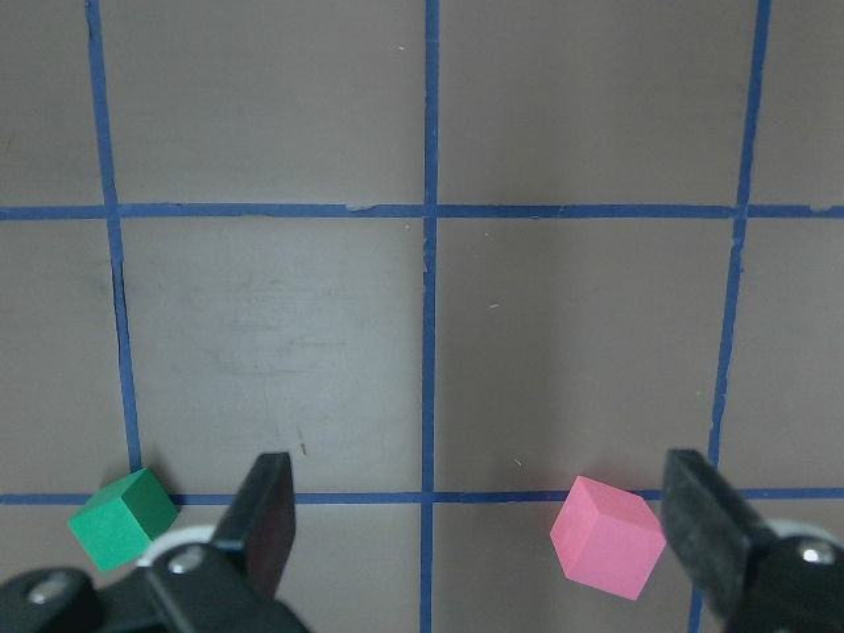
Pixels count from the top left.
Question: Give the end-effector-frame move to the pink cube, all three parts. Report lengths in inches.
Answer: Looks like 4.4 in right, 7.3 in down and 10.5 in forward.

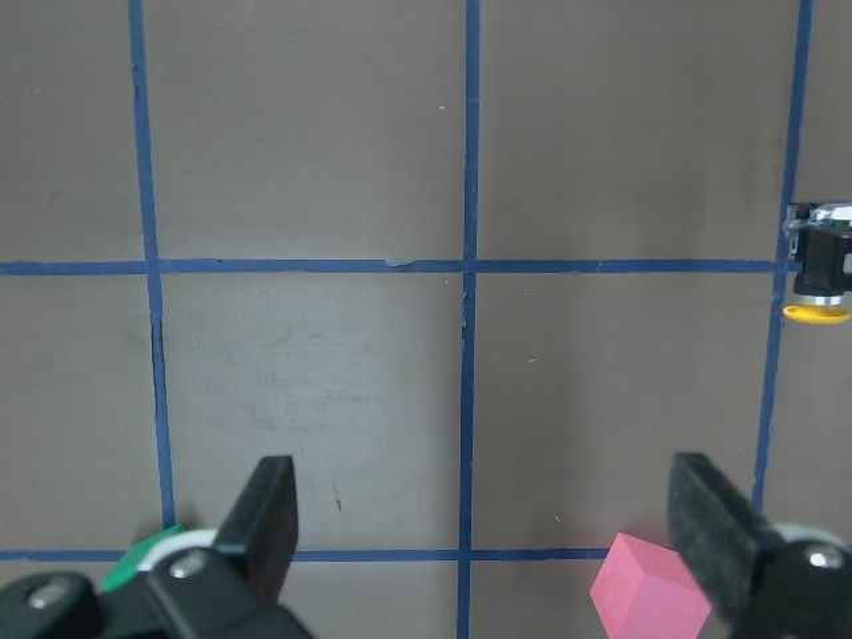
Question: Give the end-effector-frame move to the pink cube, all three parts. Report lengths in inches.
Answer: Looks like 5.3 in right, 8.6 in down and 10.0 in forward.

